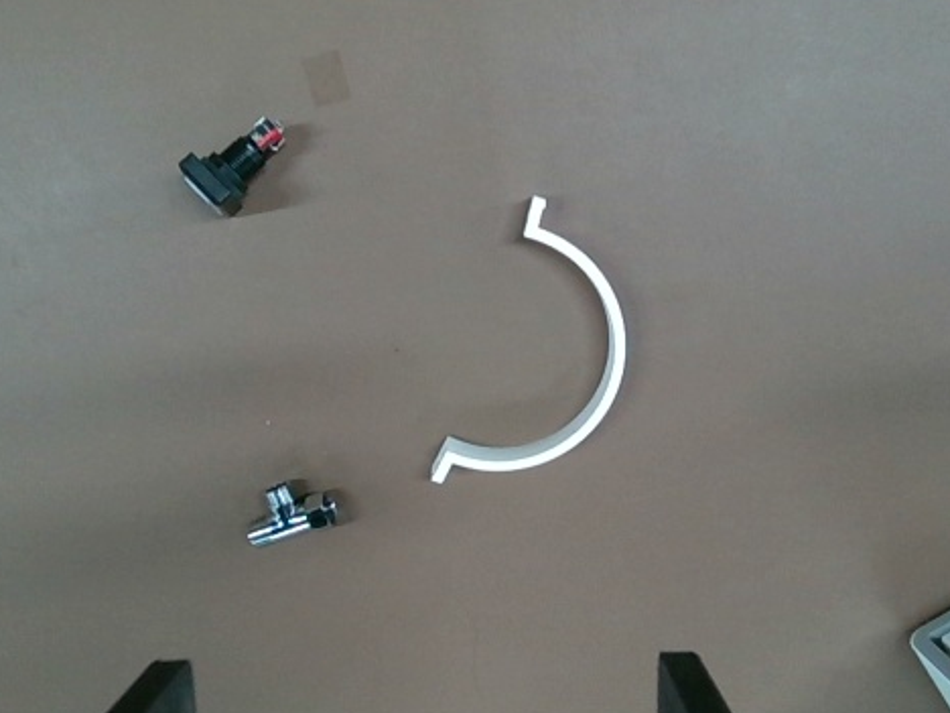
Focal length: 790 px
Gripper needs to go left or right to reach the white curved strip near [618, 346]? Right.
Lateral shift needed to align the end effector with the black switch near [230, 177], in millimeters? 137 millimeters left.
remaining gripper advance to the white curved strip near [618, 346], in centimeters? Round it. Approx. 35 centimeters.
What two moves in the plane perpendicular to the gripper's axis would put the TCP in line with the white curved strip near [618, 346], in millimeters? 99 millimeters right, 51 millimeters up.
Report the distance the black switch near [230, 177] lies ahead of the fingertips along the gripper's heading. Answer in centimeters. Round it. Approx. 31 centimeters.
